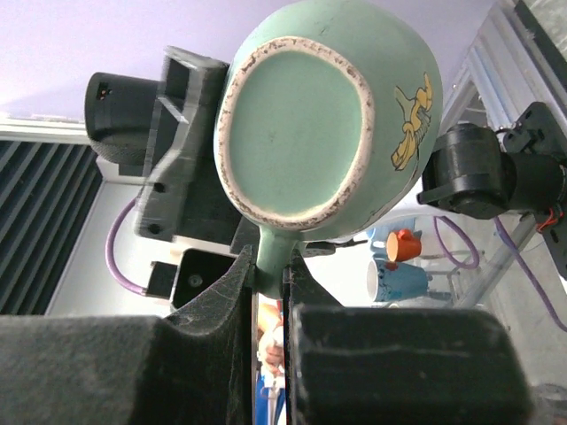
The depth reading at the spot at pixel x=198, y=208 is 20.8 cm.
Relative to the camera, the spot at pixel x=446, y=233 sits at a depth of 65.1 cm.
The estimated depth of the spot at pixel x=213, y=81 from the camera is 18.1 cm.
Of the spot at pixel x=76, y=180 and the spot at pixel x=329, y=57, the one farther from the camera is the spot at pixel x=76, y=180.
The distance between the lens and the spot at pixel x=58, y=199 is 287.6 cm.
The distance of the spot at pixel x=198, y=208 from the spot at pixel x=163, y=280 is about 5.8 cm.
